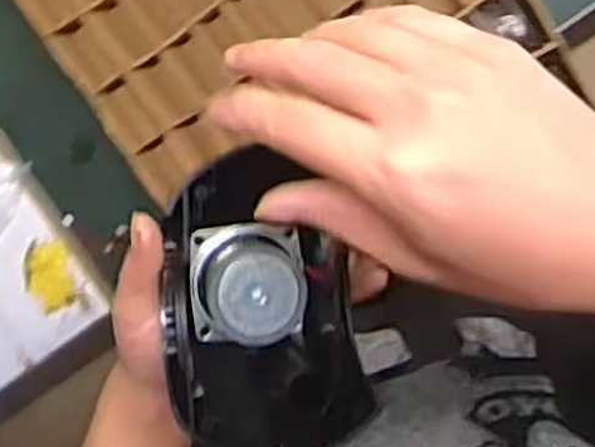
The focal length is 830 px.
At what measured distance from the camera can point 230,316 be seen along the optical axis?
14.32 inches

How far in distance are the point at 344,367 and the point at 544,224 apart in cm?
14.5

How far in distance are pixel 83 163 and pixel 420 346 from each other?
33.6cm

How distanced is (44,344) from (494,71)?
53.6cm

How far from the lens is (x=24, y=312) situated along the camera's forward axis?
27.08 inches

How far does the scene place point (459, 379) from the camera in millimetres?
429

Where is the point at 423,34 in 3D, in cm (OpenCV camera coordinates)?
(4.0, -6.2, 27.0)

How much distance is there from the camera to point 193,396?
0.349m

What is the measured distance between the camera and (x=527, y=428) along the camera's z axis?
0.380 meters

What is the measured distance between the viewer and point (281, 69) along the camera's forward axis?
279mm

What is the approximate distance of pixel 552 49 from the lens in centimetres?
60.7

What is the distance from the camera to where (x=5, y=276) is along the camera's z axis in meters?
0.677

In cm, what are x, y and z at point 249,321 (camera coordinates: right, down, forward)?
(-2.2, 4.2, 36.5)

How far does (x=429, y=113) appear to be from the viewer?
0.803 feet

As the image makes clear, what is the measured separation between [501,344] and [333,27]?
0.912 ft

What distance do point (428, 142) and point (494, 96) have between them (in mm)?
27

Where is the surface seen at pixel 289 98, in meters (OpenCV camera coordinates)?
(-0.003, -0.041, 0.267)
